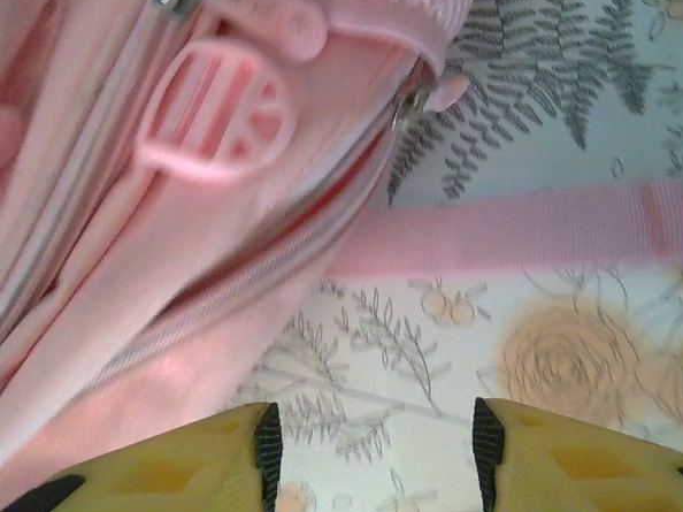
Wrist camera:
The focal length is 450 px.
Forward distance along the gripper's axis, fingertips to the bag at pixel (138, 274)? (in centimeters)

About 2.8cm

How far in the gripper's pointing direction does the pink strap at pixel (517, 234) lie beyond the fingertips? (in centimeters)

About 7.1cm

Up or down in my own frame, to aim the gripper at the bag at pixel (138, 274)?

Up

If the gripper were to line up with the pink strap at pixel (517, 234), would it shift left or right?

Right

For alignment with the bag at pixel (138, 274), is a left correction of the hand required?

Yep

